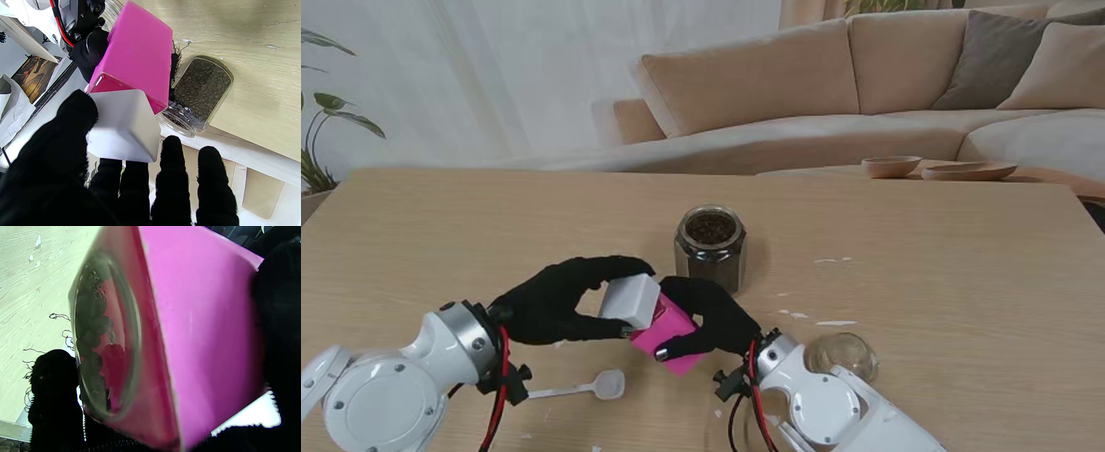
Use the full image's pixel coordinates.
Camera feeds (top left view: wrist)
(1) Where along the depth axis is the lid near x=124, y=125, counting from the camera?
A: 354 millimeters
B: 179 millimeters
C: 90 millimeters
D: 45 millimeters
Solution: C
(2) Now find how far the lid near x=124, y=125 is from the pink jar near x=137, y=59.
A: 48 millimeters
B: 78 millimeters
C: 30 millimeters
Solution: B
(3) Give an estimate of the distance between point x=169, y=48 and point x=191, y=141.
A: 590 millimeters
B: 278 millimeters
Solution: A
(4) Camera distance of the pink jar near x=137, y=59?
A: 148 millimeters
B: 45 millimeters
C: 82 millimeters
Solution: A
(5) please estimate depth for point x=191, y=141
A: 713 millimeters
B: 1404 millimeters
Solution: A
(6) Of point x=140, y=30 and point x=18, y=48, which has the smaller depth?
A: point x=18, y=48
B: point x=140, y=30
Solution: B
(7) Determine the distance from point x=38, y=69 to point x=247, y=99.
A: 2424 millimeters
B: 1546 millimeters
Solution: A
